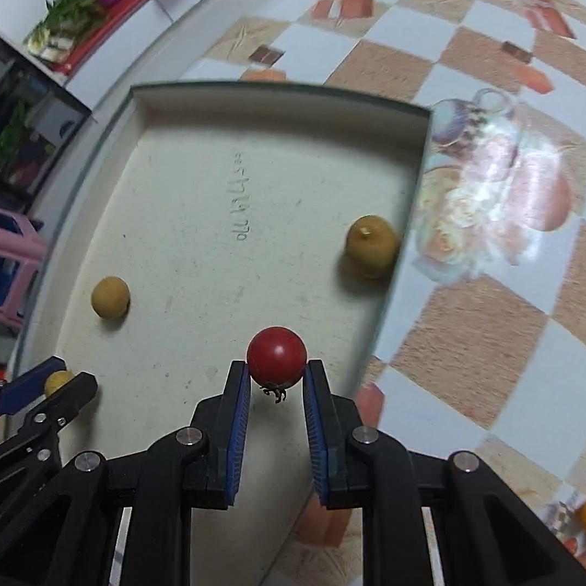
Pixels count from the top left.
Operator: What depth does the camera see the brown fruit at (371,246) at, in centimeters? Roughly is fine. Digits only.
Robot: 14
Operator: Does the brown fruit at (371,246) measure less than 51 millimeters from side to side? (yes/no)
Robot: Yes.
